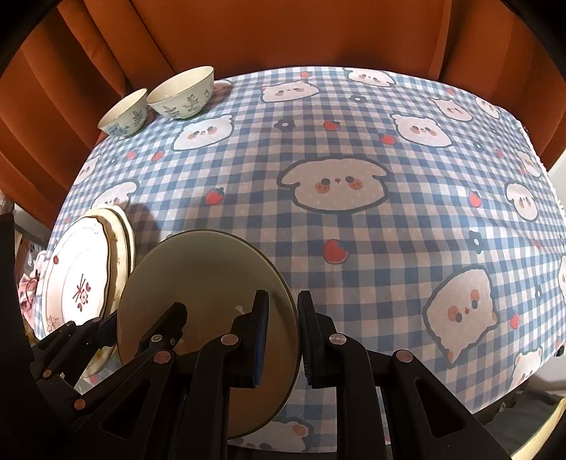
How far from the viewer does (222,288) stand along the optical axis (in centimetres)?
13.3

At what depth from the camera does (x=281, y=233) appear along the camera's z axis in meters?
0.203

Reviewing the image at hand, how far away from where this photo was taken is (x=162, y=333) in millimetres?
105

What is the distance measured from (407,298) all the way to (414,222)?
78mm

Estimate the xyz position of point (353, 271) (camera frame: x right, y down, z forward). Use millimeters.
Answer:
(62, 25, 181)

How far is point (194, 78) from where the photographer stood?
0.953 feet

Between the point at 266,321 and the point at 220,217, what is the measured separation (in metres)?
0.151

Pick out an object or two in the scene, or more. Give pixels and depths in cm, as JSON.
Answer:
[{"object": "blue-checked tablecloth", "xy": [353, 149], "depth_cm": 23.9}]

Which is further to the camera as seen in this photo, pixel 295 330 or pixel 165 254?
pixel 165 254

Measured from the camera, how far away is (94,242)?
17.6cm

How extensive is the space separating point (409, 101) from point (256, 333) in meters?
0.433

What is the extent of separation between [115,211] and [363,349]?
0.882ft

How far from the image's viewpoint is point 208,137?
28.0 centimetres

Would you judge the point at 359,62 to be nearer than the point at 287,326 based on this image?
No

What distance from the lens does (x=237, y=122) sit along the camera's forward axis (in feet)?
0.940

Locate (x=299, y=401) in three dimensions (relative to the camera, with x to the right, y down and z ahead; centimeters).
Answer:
(1.4, 12.8, 14.2)

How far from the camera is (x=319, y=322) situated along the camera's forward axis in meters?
0.090
